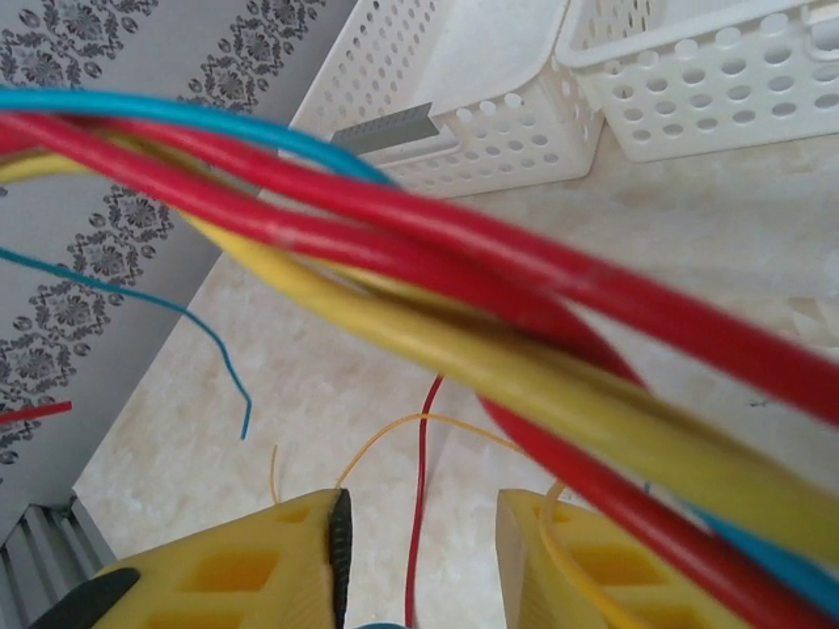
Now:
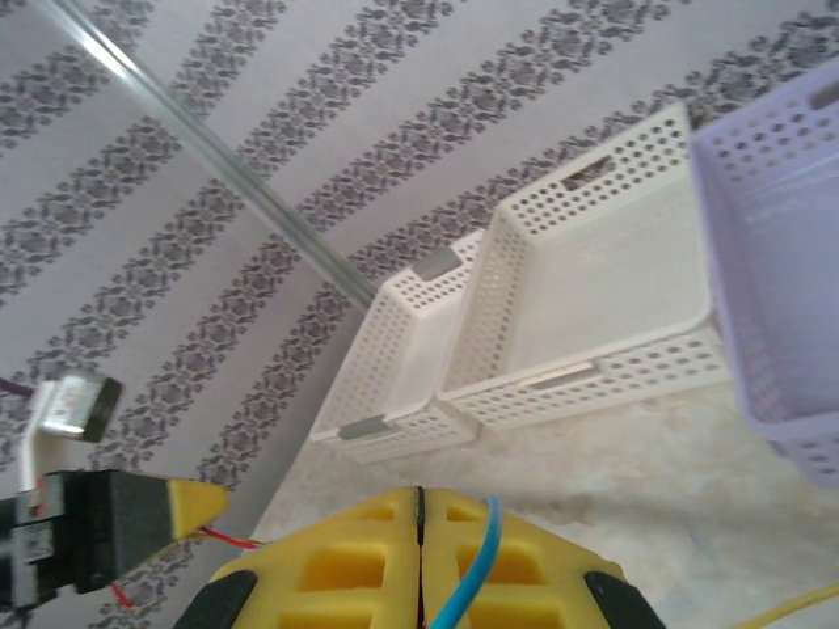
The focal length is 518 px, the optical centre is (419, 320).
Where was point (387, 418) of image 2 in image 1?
[437, 111]
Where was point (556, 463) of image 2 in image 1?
[795, 223]
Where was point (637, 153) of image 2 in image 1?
out of view
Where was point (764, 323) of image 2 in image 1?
out of view
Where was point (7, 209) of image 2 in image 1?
out of view
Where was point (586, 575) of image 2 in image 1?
on the gripper
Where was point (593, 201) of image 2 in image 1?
out of view
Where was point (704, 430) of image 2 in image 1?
out of view
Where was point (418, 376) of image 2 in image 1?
[461, 79]
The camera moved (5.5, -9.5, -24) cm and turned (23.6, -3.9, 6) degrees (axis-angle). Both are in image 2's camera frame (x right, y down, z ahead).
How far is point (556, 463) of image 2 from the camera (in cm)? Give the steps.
In image 1: (795, 223)
Lens distortion: small
Corrected for the turn = (795, 223) rotated by (-23.6, 3.9, -6) degrees = (847, 397)
Disparity in x = 847 - 556 = 291 px
Pixels from centre = 847 - 419 = 428 px
Depth = (focal length · move right - pixels from centre · move ahead) / disparity = (518 · 5.5 - 428 · (-24)) / 291 = (2849 - (-10272)) / 291 = 13121 / 291 = 45.1 cm
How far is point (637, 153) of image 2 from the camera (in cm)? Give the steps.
In image 1: out of view, so can't triangulate
Depth by eye ≈ 59.3 cm
